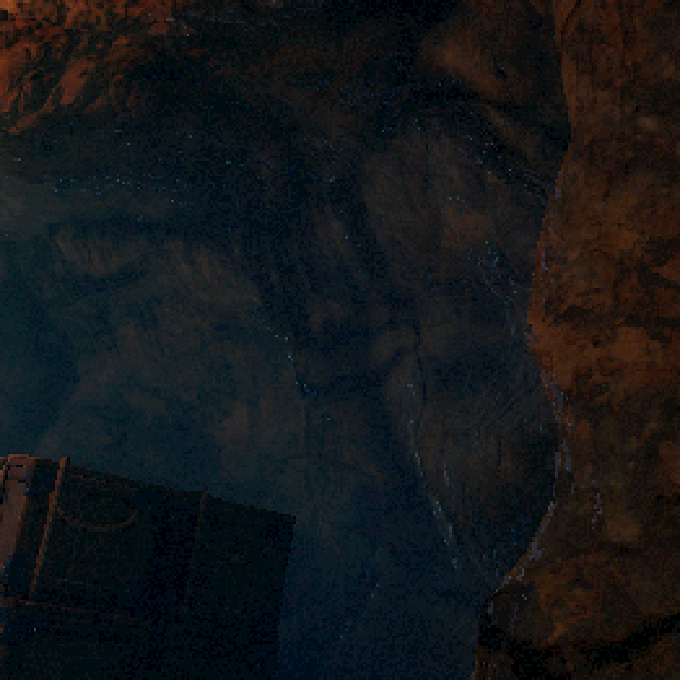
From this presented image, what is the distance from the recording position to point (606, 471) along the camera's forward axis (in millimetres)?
2660

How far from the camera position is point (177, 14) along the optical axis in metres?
5.49

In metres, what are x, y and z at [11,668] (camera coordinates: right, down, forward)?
(-2.05, 2.04, 4.98)

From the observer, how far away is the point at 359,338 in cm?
960

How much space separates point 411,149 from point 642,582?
5.70 meters

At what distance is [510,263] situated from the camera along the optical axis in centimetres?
714

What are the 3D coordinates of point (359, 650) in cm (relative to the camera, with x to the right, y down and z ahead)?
(11, 287, 805)

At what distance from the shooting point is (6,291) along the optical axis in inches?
474

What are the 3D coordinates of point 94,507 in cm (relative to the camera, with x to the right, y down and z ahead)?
(-171, 115, 559)

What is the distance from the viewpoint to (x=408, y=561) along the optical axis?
9072 millimetres

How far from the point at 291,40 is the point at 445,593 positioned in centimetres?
535

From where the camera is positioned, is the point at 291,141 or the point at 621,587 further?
the point at 291,141

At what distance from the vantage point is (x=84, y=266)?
35.1ft

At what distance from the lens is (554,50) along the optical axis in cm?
518

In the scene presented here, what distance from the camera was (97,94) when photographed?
682cm

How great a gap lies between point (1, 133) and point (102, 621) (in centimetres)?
418

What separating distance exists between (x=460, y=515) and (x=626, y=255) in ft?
16.3

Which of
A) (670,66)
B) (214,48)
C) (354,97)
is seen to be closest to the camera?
(670,66)

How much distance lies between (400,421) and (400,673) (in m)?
2.56

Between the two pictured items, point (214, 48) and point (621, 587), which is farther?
point (214, 48)

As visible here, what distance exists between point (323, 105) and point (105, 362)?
615cm

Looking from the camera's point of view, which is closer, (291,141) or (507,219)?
(507,219)

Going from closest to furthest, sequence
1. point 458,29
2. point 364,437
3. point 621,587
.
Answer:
1. point 621,587
2. point 458,29
3. point 364,437
